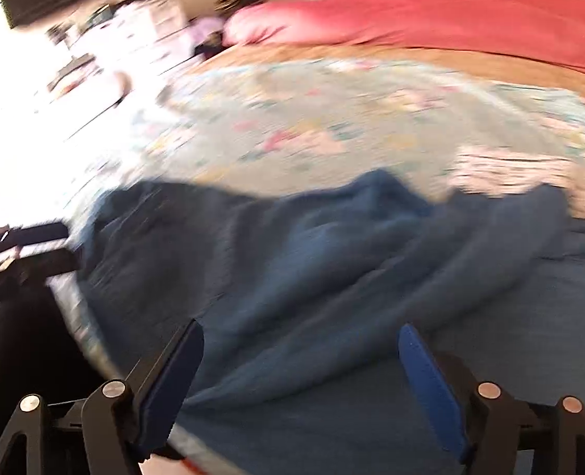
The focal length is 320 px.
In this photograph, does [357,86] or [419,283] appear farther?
[357,86]

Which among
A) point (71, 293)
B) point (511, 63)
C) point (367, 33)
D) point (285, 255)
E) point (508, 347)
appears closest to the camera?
point (508, 347)

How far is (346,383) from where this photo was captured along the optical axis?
0.517 ft

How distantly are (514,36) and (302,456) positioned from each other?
0.819m

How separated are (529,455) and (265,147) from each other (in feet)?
1.260

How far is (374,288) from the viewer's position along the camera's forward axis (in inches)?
7.49

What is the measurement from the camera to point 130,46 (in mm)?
1243

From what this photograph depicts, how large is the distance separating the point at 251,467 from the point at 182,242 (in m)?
0.176

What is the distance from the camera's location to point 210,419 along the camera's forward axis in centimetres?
16.2

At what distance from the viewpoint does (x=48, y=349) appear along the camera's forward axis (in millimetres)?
227

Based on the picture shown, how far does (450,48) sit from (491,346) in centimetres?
68.1

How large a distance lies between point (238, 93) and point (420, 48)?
1.391 ft

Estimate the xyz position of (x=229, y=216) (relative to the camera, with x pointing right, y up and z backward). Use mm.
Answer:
(-53, 18, -268)

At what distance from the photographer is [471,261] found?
0.611 feet

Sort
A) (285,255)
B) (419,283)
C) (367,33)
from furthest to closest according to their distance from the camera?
(367,33) → (285,255) → (419,283)

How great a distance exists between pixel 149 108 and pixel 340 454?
0.729 metres

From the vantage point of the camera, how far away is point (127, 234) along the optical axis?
0.241 metres

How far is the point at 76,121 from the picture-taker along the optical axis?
113.8cm

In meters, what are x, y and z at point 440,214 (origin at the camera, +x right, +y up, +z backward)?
(0.111, 0.018, -0.221)

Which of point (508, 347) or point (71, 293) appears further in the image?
point (71, 293)

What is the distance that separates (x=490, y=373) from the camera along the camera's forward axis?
13.4 centimetres

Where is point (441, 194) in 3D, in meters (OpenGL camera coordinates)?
(0.129, 0.038, -0.255)
